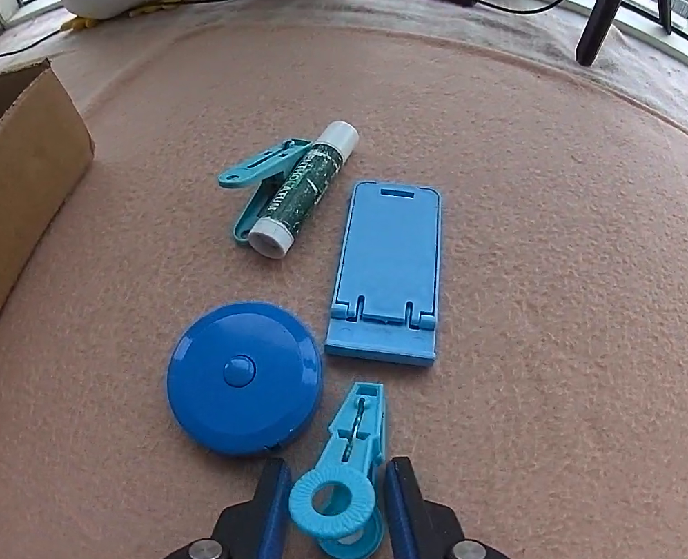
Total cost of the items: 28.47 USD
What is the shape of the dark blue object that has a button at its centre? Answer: Round, like a disc
What is the distance between the camera and the glue stick at (x=303, y=188)? Report lengths in millimetres. Answer: 160 mm.
Taking the light-blue clip at (x=345, y=468) as the closer one, how much farther is the surface at (x=350, y=31)? Report lengths in millimetres. Answer: 167 mm.
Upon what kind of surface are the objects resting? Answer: A brownish, fabric-like surface
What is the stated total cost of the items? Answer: The stated total cost of the items is 28.47 USD.
Report the depth value at the round blue tape measure at (x=242, y=388). Report lengths in millimetres. Answer: 121 mm.
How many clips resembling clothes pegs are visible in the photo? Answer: There are two such clips visible.
What's the camera depth reading for the spot at (x=610, y=330)? Report lengths in millimetres. Answer: 143 mm.
